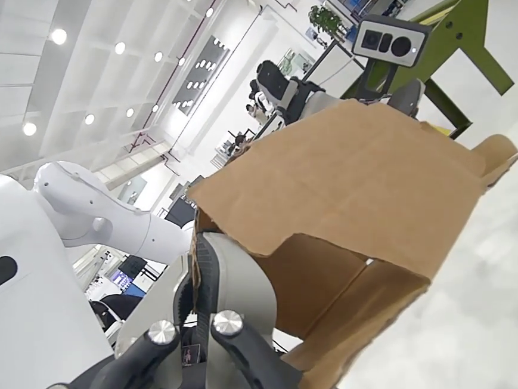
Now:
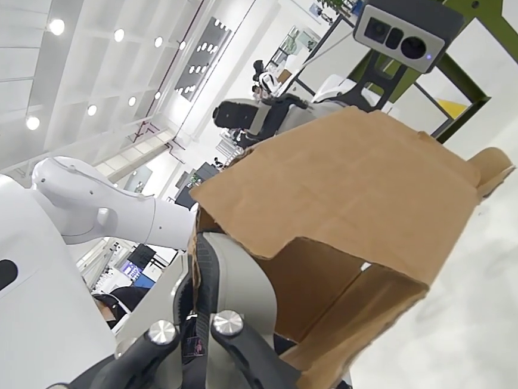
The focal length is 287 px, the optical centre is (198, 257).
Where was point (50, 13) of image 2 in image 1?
[53, 23]
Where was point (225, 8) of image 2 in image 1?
[224, 28]
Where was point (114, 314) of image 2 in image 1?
[104, 321]
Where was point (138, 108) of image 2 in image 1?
[135, 119]
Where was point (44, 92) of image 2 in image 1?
[42, 99]
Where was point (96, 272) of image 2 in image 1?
[86, 280]
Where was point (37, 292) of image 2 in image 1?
[35, 289]
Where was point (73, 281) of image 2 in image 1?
[70, 283]
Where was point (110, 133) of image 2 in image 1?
[106, 143]
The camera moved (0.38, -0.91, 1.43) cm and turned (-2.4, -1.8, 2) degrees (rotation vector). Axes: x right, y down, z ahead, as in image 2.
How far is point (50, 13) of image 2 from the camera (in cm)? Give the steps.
Match in image 1: (53, 23)
Lens distortion: too large to triangulate
Depth ≈ 359.0 cm
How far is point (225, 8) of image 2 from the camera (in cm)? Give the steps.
Match in image 1: (224, 28)
Lens distortion: too large to triangulate
Depth ≈ 587.4 cm
